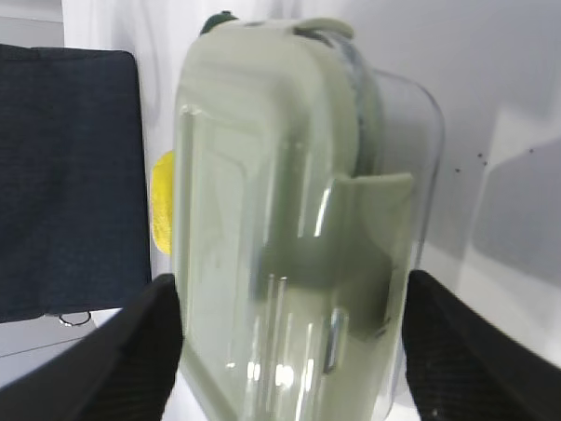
Someone sharing the camera's viewpoint is told to glance toward the lemon. With 12 o'clock straight ahead, should they glance nearer 3 o'clock or 9 o'clock?
Answer:
9 o'clock.
A gripper heading camera-right to come level with the lemon halts here. Which error is this, overshot or stopped short?
Answer:
Overshot.
